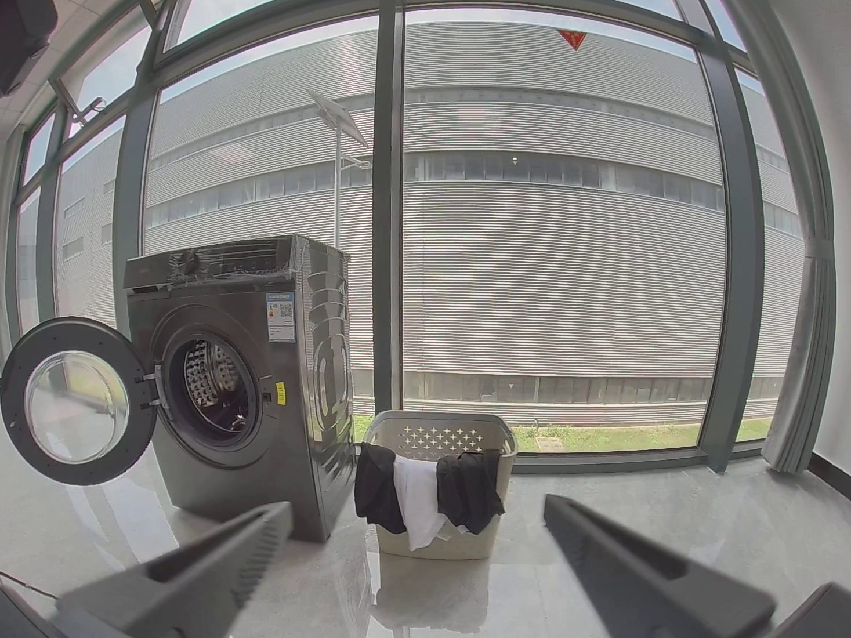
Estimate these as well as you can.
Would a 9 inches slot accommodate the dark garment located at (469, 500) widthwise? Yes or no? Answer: Yes
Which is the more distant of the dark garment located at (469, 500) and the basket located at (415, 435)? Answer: The basket
